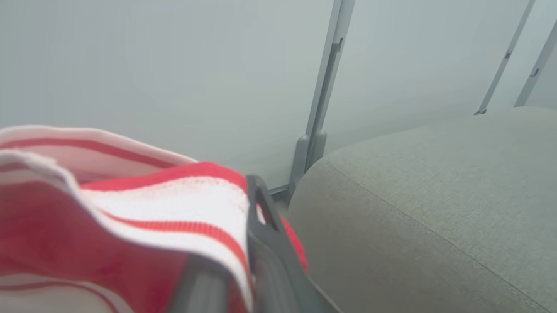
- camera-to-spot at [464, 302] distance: 15 inches
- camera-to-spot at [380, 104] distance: 42 inches
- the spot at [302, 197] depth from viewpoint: 24 inches
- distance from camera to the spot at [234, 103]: 28 inches
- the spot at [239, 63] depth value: 26 inches
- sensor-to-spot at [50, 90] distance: 18 inches
